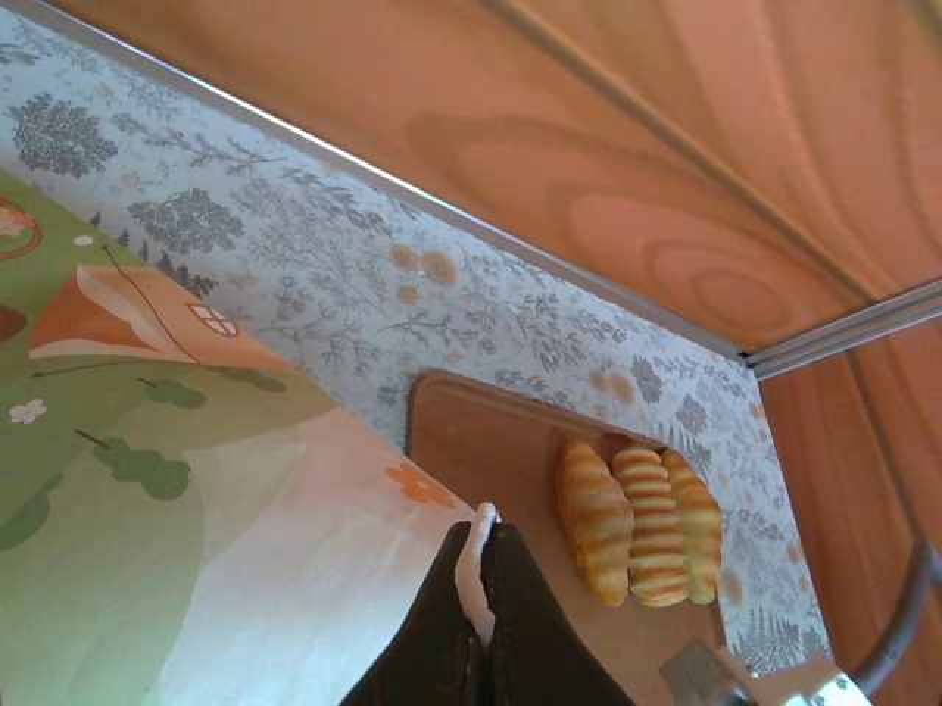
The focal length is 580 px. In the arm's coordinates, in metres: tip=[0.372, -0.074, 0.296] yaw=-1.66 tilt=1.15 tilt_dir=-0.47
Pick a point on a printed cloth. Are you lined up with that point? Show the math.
Printed cloth: at (149, 502)
Spot straight below the gripper: (125, 649)
Offset right in the picture ≈ -0.023 m, ignoring height (the point only appears right of the landing spot because of the viewpoint)
Offset up in the picture ≈ 0.047 m
Picture right, in the arm's axes = (cos(yaw), sin(yaw)) = (cos(-1.66), sin(-1.66)) = (-0.089, -0.996)
Picture up, in the arm's axes = (-sin(yaw), cos(yaw)) = (0.996, -0.089)
Move = offset right × picture right + offset up × picture up = -0.023 × (-0.089, -0.996) + 0.047 × (0.996, -0.089) = (0.049, 0.019) m
New position = tip + move = (0.372, -0.074) + (0.049, 0.019) = (0.421, -0.055) m
Distance to move = √(0.049² + 0.019²) = 0.053 m
Lined up (within 0.02 m)? 0.053 ≥ 0.02, so no
